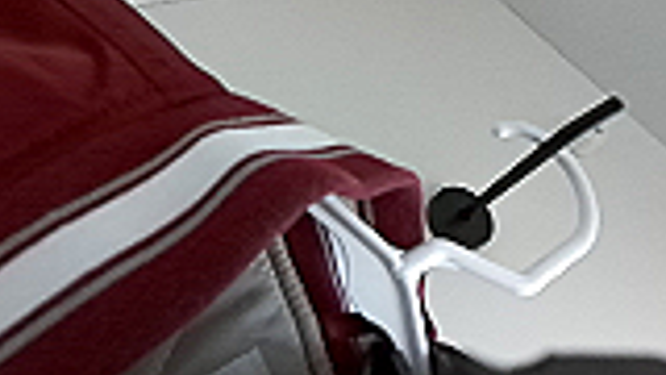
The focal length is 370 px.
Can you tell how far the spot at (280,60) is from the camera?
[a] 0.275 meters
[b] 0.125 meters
[a] 0.275 meters
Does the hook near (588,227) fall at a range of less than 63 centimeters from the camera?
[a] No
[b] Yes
[b] Yes
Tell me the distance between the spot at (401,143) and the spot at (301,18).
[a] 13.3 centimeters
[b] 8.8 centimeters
[a] 13.3 centimeters
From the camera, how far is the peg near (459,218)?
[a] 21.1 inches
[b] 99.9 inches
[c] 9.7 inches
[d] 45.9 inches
[c] 9.7 inches
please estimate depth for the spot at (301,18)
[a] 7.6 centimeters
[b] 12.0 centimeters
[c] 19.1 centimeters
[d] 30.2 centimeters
[d] 30.2 centimeters
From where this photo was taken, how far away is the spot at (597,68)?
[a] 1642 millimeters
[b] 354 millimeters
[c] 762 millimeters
[b] 354 millimeters
